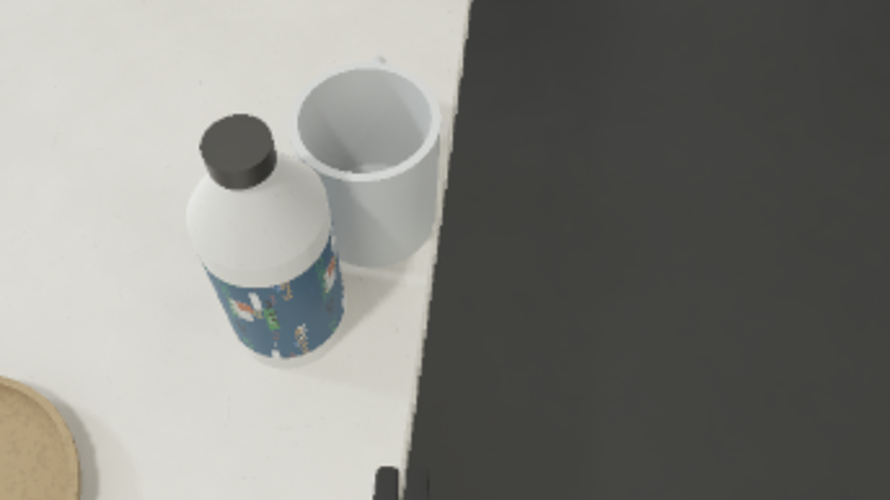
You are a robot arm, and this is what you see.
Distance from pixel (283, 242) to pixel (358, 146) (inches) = 6
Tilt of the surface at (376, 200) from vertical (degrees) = 1
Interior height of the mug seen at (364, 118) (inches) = 3
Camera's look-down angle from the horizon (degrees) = 60
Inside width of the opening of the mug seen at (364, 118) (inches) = 3
